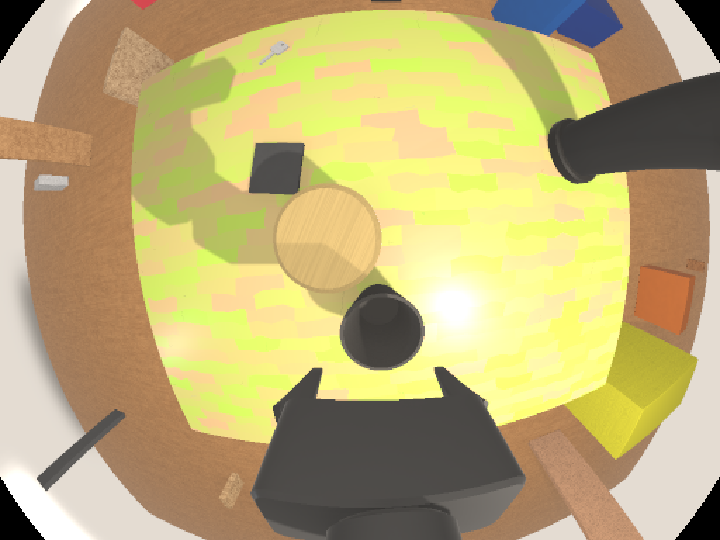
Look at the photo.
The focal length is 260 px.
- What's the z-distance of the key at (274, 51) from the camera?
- about 231 mm
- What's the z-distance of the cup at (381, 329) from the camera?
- about 273 mm
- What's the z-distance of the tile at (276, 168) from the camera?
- about 256 mm
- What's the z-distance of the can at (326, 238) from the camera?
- about 164 mm
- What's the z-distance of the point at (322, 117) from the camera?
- about 251 mm
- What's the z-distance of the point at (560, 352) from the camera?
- about 290 mm
